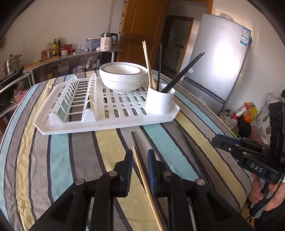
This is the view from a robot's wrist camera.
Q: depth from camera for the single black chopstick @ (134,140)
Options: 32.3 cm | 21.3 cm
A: 21.3 cm
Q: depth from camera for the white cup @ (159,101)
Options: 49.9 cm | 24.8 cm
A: 24.8 cm
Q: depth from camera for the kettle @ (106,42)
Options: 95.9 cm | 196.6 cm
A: 95.9 cm
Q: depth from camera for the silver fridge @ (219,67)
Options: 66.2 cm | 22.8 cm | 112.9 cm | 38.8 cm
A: 66.2 cm
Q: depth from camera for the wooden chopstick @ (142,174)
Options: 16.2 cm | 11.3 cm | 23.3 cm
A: 16.2 cm
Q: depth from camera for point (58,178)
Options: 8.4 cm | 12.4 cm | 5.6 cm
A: 12.4 cm
